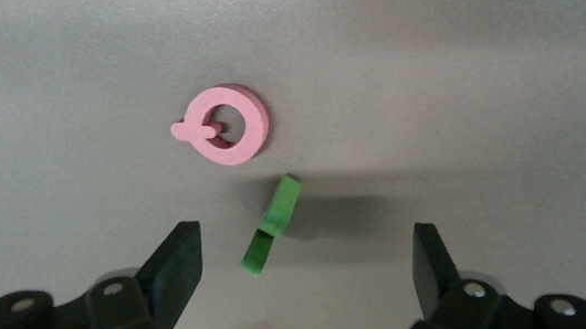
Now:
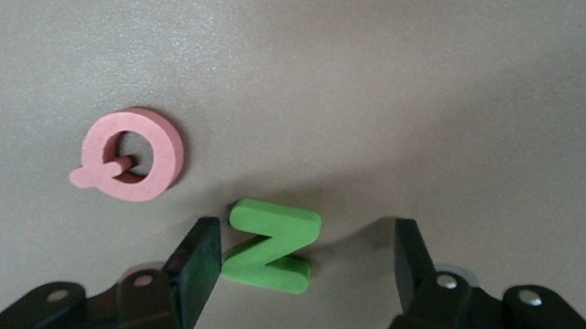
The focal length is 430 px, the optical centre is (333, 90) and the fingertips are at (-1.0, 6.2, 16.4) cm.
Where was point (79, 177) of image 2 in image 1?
[178, 130]
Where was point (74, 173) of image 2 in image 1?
[175, 126]
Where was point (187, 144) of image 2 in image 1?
[272, 124]
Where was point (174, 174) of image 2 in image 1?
[257, 149]
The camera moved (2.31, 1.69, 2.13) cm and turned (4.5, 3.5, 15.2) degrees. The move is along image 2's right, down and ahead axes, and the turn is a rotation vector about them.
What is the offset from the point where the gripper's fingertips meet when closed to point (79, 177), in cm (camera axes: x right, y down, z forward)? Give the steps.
Same point in image 1: (178, 130)
Lens distortion: small
Corrected for the turn = (178, 130) rotated by (-4.5, -3.5, -15.2) degrees = (167, 210)
Shift in x = 167 - 79 = 88 px
Pixels from centre = 167 - 333 = -166 px
Depth = (focal length · move right - pixels from centre · move ahead) / shift = (430 · 2.31 - (-166) · 2.13) / 88 = (993.3 - (-353.58)) / 88 = 1346.88 / 88 = 15.3 cm
Right of the camera = (x - centre x) · depth / focal length = (79 - 333) · 15.3 / 430 = -9.0 cm
Down from the camera = (y - centre y) · depth / focal length = (177 - 90) · 15.3 / 430 = 3.1 cm
Offset = (right, down, depth) - fingertips = (-9.0, 3.1, 15.3) - (-1.0, 6.2, 16.4) = (-8.0, -3.1, -1.1) cm
Is that point where the fingertips would close? no
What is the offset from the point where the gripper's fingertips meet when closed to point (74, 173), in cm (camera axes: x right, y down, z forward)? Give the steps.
Same point in image 1: (175, 126)
Lens distortion: small
Corrected for the turn = (175, 126) rotated by (-4.5, -3.5, -15.2) degrees = (163, 207)
Shift in x = 163 - 74 = 89 px
Pixels from centre = 163 - 333 = -170 px
Depth = (focal length · move right - pixels from centre · move ahead) / shift = (430 · 2.31 - (-170) · 2.13) / 89 = (993.3 - (-362.1)) / 89 = 1355.4 / 89 = 15.2 cm
Right of the camera = (x - centre x) · depth / focal length = (74 - 333) · 15.2 / 430 = -9.2 cm
Down from the camera = (y - centre y) · depth / focal length = (173 - 90) · 15.2 / 430 = 2.9 cm
Offset = (right, down, depth) - fingertips = (-9.2, 2.9, 15.2) - (-1.0, 6.2, 16.4) = (-8.2, -3.3, -1.2) cm
Is that point where the fingertips would close? no
